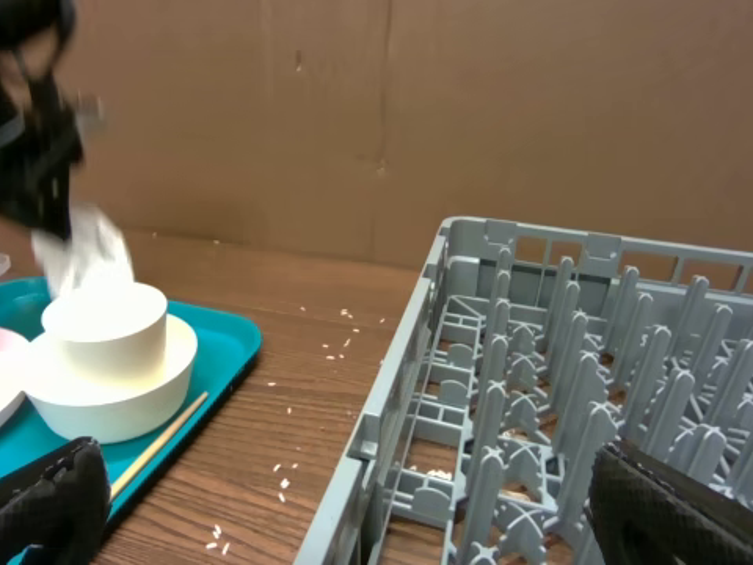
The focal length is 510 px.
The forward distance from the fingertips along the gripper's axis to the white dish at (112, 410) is 183 millimeters.
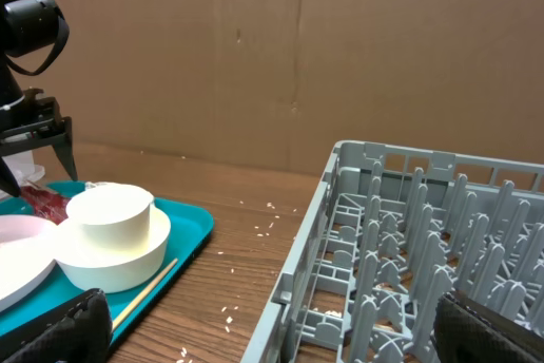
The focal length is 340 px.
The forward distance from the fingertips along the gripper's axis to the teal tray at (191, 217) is 341 millimeters.
